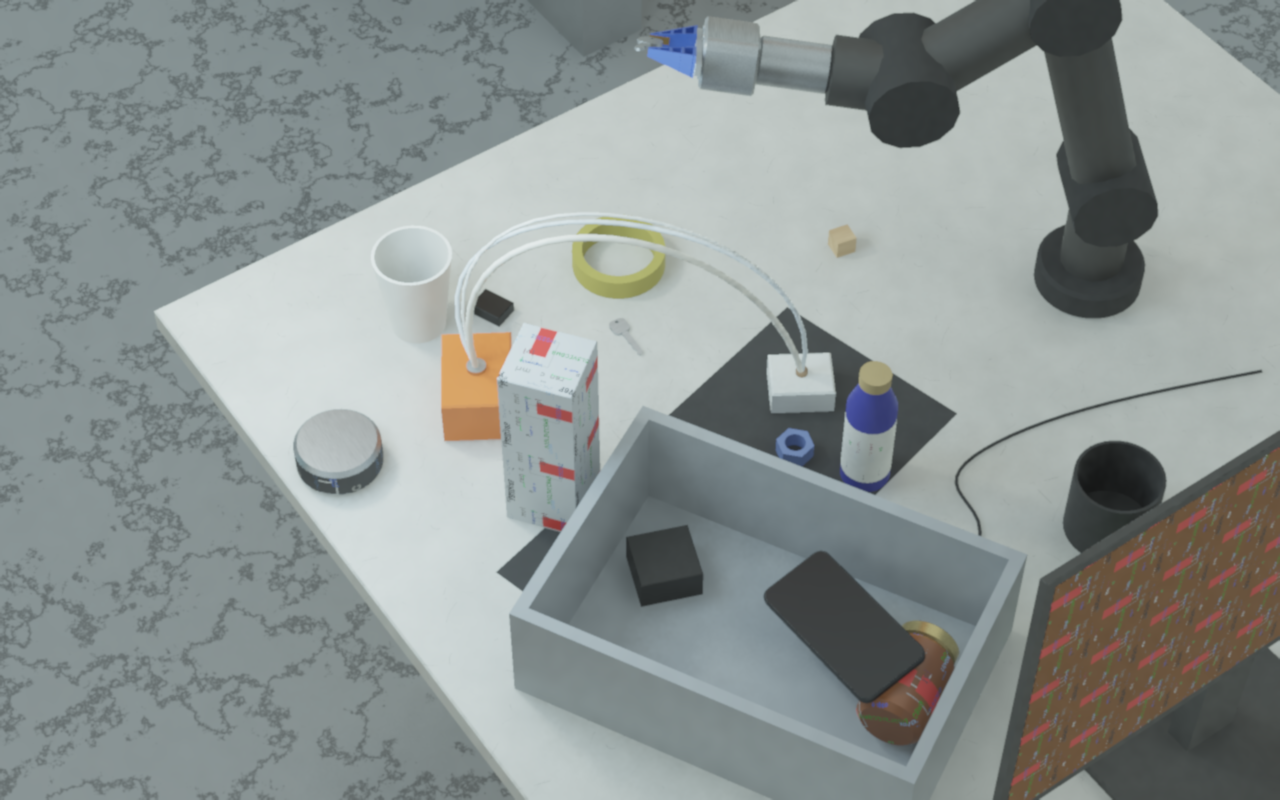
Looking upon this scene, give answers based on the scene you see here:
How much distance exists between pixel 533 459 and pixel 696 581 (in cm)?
18.8

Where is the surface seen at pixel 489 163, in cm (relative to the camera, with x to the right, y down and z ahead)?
(-16.2, -25.4, 266.7)

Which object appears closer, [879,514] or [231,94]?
[879,514]

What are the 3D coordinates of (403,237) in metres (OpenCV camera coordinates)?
(-0.236, -0.162, 2.475)

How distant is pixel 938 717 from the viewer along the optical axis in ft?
6.84

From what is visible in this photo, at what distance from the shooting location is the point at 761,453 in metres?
2.26

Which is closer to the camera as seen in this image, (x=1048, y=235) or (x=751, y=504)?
(x=751, y=504)

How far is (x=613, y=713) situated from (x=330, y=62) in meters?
1.91

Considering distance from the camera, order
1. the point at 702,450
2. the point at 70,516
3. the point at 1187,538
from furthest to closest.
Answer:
the point at 70,516 → the point at 702,450 → the point at 1187,538

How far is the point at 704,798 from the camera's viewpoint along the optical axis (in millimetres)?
2175

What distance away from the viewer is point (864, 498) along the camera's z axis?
7.322 ft

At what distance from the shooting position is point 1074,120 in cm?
233.9

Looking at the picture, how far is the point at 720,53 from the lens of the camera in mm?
2206

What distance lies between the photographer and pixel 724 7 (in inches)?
155.23

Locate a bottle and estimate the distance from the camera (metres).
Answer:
(869,429), 2.312 metres

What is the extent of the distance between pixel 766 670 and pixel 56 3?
2.18m

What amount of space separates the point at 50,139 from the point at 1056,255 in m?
1.81

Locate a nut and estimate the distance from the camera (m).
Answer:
(798, 440), 2.417 m

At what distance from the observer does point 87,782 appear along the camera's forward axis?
3.05 meters
